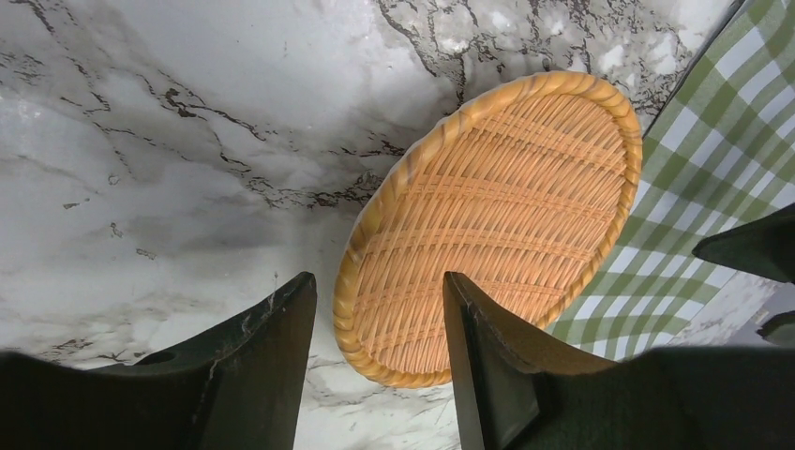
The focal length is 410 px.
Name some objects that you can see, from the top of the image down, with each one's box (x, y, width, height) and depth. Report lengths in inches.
- green checkered cloth: [548, 0, 247, 359]; 11.7 in
- oval wicker basket: [334, 72, 307, 315]; 7.8 in

